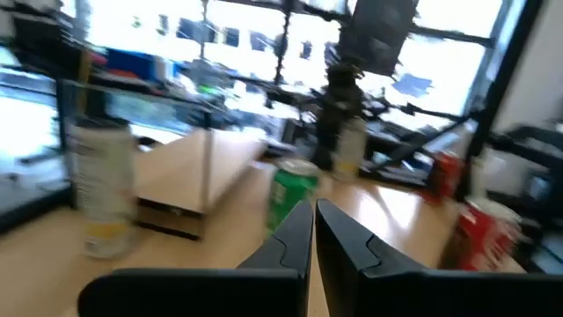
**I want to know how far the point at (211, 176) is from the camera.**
0.49 m

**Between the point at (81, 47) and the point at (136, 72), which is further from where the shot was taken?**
the point at (136, 72)

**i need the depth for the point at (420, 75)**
2.74 m

